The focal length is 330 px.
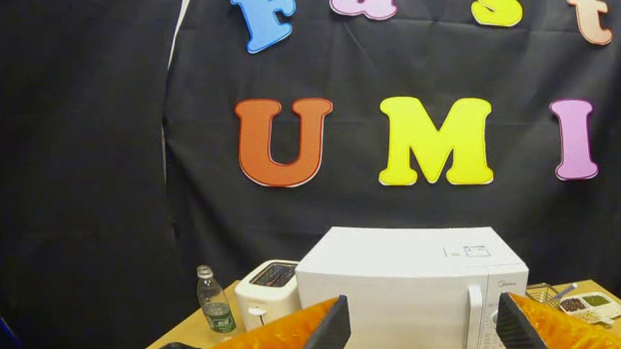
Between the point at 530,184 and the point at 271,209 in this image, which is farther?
the point at 271,209

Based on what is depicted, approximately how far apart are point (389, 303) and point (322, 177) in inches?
20.61

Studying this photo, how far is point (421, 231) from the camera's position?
0.704 metres

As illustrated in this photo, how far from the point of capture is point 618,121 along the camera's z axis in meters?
0.660

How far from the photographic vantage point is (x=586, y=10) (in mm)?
660

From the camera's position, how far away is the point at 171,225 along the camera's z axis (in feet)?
3.228

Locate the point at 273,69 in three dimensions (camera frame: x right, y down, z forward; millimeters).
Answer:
(-139, -371, 977)

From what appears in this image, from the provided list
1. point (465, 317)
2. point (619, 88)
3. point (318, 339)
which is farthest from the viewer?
point (619, 88)

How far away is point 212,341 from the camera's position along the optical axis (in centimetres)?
61.6

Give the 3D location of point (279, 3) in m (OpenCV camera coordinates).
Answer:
(-0.162, -0.649, 0.965)

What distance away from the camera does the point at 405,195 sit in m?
0.888

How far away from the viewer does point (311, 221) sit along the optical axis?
95.8cm

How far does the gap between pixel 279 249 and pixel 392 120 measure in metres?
0.571

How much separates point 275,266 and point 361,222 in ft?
1.046

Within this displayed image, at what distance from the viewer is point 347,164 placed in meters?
0.928

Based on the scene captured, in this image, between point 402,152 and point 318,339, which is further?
point 402,152

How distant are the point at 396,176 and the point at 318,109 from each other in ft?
1.069

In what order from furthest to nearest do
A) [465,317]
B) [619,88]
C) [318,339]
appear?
[619,88] → [465,317] → [318,339]

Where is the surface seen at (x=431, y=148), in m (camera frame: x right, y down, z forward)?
(0.344, -0.086, 0.860)

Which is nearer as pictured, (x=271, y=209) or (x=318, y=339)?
(x=318, y=339)

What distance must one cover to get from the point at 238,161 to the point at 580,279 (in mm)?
1219

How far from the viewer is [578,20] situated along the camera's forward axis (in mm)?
677

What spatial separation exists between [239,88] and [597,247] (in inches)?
52.42
